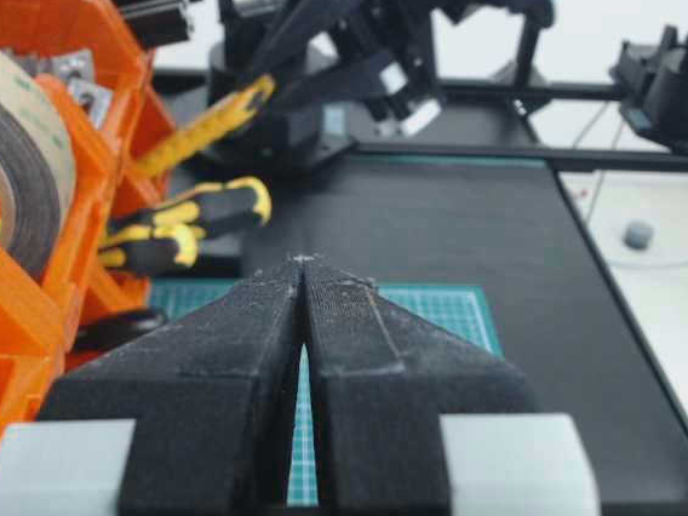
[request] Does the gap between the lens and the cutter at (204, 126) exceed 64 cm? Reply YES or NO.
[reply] NO
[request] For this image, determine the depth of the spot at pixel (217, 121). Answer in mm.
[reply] 450 mm
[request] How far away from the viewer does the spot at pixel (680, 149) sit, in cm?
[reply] 79.8 cm
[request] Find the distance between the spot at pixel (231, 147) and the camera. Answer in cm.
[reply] 71.5 cm
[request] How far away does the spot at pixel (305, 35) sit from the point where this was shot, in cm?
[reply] 39.2 cm
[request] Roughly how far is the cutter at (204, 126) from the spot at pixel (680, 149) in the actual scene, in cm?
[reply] 54.5 cm
